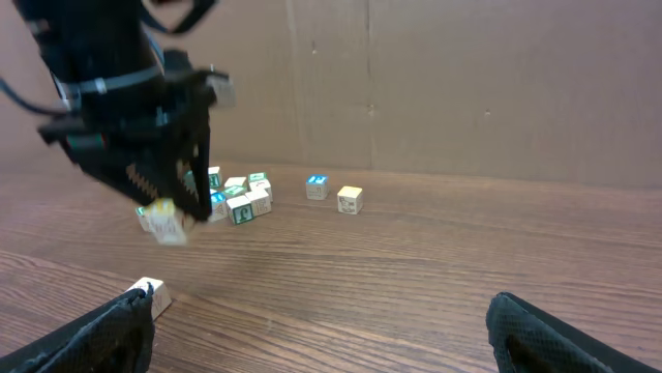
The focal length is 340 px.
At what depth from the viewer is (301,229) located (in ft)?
1.561

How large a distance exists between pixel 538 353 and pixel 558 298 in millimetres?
319

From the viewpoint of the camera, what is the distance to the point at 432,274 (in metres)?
0.372

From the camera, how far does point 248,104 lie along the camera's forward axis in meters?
0.692

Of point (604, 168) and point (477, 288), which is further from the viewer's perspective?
point (604, 168)

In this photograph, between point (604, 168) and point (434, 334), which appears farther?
point (604, 168)

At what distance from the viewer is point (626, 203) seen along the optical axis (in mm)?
471

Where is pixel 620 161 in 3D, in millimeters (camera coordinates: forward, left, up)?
(500, -440, 36)

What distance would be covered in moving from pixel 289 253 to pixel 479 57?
16.00 inches

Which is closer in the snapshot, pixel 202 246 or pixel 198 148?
pixel 198 148

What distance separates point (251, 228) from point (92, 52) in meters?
0.334

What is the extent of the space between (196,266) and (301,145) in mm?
344

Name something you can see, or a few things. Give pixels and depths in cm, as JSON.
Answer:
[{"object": "brown cardboard wall", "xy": [467, 84], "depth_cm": 53.1}]

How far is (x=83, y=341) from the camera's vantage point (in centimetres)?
6.7

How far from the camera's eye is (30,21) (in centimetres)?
17.5

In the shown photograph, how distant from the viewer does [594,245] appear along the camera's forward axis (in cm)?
39.5

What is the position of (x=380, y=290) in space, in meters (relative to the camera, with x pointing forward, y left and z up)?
(0.356, -0.055, -0.112)

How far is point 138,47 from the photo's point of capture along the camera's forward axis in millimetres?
200
